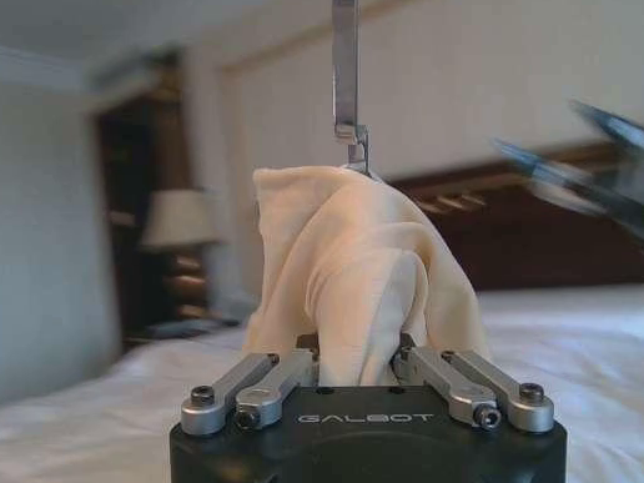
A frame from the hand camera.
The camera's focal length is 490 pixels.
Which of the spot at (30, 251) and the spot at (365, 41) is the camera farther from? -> the spot at (30, 251)
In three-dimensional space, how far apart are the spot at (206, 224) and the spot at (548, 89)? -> approx. 1.9 metres
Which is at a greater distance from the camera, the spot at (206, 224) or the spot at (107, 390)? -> the spot at (206, 224)
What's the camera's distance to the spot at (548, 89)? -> approx. 1.8 metres
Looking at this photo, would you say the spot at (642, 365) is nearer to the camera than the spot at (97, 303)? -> yes
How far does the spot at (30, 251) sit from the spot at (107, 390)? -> approx. 2.3 metres
